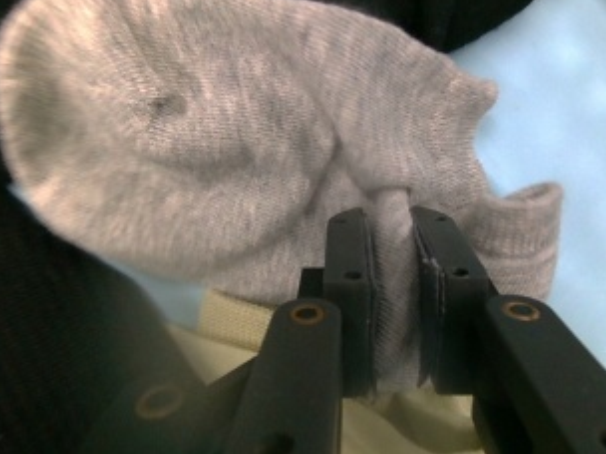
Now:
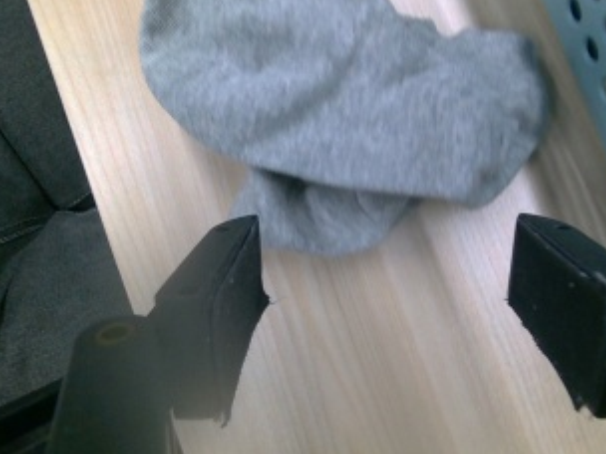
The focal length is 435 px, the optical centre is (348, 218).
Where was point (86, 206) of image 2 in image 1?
out of view
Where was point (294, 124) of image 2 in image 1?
moved
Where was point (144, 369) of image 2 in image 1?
on the gripper
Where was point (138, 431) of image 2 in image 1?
on the gripper
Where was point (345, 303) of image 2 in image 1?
out of view
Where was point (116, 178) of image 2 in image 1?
out of view
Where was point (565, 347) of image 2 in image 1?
on the gripper
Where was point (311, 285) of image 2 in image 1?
out of view
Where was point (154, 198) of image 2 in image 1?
out of view
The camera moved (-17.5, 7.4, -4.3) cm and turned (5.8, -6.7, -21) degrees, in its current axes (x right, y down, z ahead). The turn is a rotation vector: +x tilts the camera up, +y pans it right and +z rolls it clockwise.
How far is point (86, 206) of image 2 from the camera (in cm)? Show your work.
In image 1: out of view, so can't triangulate
Depth by eye ≈ 33.4 cm
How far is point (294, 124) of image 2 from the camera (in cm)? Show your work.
In image 1: it moved, so can't triangulate
Depth by eye ≈ 14.0 cm
